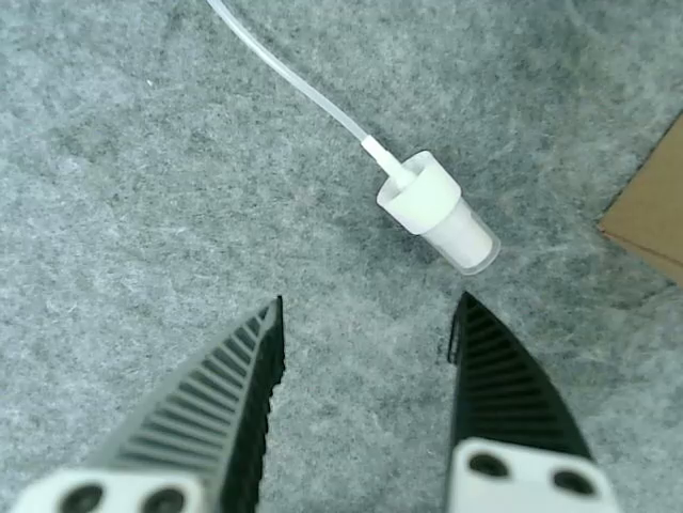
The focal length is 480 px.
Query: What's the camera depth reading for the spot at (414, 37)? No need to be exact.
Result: 15 cm
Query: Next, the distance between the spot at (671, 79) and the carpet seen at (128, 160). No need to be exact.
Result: 18 cm
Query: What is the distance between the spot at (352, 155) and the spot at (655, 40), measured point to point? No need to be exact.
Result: 10 cm
